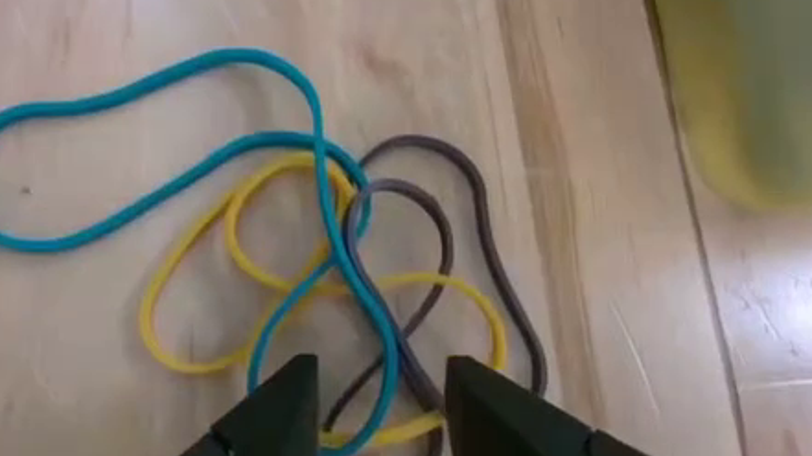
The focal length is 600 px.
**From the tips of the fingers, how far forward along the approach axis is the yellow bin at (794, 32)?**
About 3.6 cm.

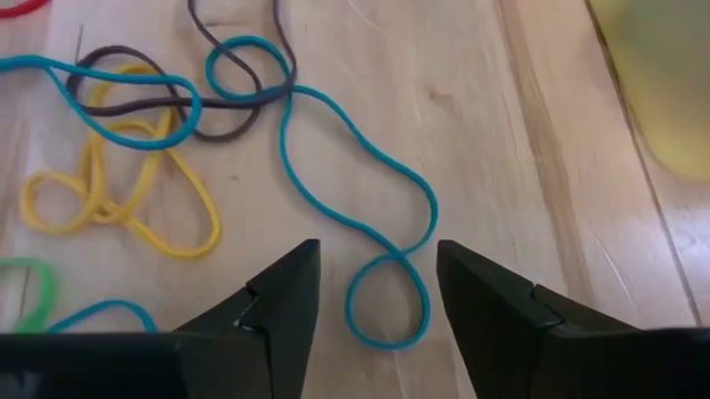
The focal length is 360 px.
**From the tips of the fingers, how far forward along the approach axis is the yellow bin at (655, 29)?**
About 4.9 cm.

